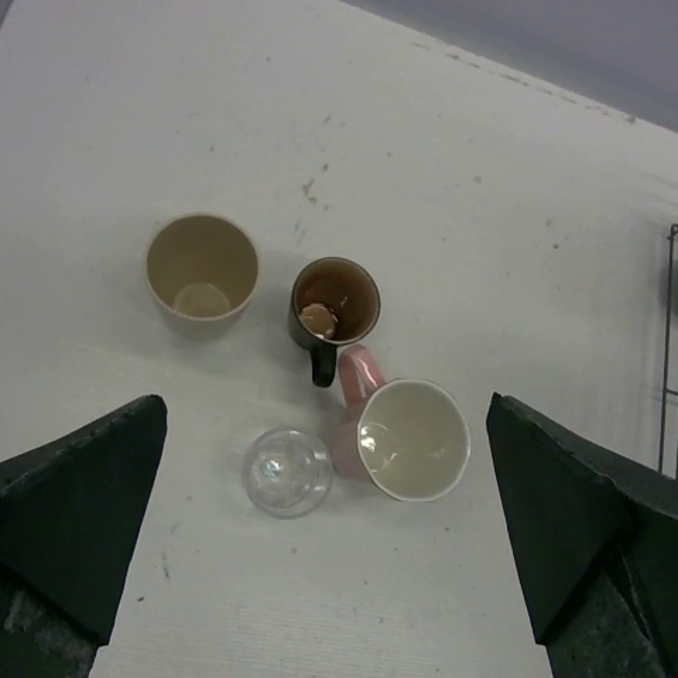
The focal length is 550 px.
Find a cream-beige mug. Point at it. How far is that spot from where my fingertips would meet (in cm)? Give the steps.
Where the fingertips would meet: pixel (321, 434), depth ~ 14.8 cm
Cream-beige mug: pixel (202, 271), depth ~ 45.1 cm
Forward = object depth - fingertip depth = 45.1 - 14.8 = 30.3 cm
Right of the fingertips ~ -11.4 cm
Down from the fingertips ~ -8.3 cm
Total distance = sqrt(forward**2 + right**2 + down**2) = sqrt(30.3**2 + (-11.4)**2 + (-8.3)**2) = 33.4 cm
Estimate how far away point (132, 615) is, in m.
0.40
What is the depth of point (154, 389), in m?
0.44
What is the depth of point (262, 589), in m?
0.43
